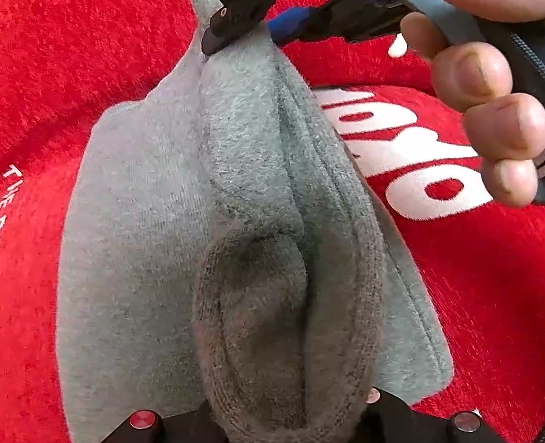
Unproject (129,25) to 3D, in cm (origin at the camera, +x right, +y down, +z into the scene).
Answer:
(-15.3, -20.5, 26.4)

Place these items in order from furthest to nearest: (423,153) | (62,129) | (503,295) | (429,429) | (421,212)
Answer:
(62,129)
(423,153)
(421,212)
(503,295)
(429,429)

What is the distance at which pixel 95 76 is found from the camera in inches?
11.15

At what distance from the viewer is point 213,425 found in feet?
0.218

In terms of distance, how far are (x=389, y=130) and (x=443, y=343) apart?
0.784 feet

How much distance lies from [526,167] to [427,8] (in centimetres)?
5.4

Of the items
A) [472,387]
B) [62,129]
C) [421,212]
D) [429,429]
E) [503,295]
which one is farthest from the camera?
[62,129]

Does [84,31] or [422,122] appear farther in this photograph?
[422,122]

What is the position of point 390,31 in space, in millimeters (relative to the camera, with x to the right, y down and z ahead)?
(63, -109, 149)

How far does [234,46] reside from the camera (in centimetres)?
14.7

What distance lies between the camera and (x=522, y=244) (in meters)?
0.206

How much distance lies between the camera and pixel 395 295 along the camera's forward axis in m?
0.162

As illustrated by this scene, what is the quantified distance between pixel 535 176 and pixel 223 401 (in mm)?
97

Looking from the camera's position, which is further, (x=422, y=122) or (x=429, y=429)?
(x=422, y=122)

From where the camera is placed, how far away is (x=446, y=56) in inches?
2.79

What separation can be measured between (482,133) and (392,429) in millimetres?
78

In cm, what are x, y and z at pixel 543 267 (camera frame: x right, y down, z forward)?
(21.9, 3.3, 18.9)

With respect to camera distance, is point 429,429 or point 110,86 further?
point 110,86

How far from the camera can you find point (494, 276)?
0.620ft

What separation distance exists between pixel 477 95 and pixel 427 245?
0.163 meters

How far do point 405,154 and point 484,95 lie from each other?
23.4 centimetres

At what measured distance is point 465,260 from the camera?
0.200 metres

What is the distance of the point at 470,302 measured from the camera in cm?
17.8
